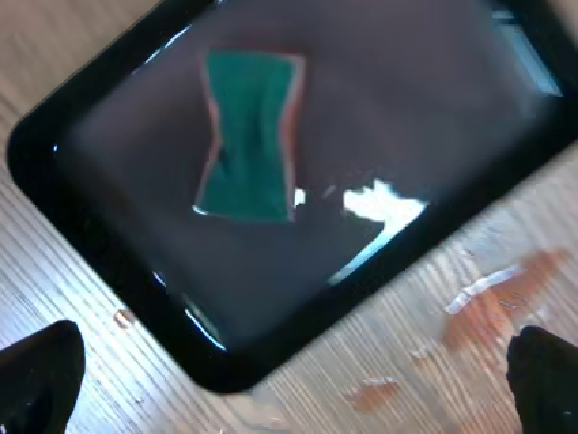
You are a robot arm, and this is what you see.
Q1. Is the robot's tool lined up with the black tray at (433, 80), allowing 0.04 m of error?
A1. No

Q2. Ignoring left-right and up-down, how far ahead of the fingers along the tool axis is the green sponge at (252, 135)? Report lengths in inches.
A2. Around 5.9 in forward.

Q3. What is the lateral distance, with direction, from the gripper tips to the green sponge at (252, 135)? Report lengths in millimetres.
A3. About 23 mm to the left, I think.

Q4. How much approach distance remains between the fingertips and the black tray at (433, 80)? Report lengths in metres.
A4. Something like 0.187 m.

